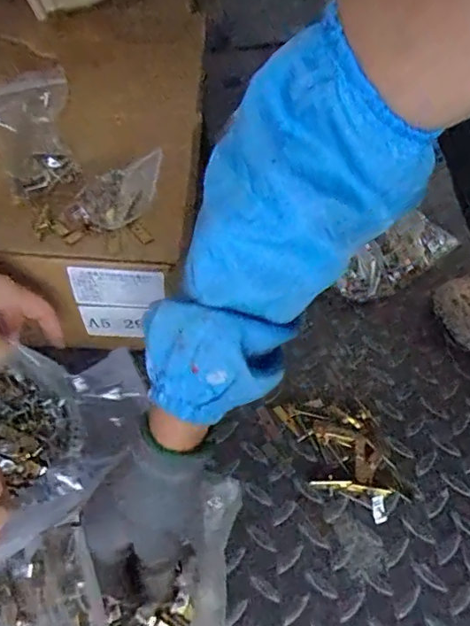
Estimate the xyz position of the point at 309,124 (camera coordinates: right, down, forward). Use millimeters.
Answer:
(37, -93, 260)

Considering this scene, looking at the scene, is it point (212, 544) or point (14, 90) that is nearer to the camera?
point (212, 544)

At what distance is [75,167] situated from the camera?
1.598ft

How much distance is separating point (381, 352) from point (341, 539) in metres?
0.21

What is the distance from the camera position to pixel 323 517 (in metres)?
0.46

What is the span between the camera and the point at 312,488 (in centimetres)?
47.1

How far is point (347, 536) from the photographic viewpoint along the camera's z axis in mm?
449

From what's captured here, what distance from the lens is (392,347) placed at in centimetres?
56.8

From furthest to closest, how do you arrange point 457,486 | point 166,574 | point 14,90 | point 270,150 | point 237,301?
point 457,486 → point 14,90 → point 166,574 → point 237,301 → point 270,150

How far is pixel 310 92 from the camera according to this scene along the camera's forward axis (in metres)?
0.26

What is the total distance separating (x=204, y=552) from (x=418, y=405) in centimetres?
27.6

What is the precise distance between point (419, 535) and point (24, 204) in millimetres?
467

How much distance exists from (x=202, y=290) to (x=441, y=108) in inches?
5.99

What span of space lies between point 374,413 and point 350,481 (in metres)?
0.08

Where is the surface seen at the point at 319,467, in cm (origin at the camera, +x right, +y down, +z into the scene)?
(8.0, 14.7, 48.2)

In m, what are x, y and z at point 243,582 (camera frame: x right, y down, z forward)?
(0.008, 0.227, 0.424)

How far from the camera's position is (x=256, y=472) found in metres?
0.48

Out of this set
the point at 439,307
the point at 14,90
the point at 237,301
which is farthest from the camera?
the point at 439,307

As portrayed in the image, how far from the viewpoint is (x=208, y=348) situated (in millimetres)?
301

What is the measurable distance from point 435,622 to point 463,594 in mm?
35

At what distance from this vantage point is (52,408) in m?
0.48

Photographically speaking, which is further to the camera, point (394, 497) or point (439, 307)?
point (439, 307)

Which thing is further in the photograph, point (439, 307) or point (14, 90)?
point (439, 307)
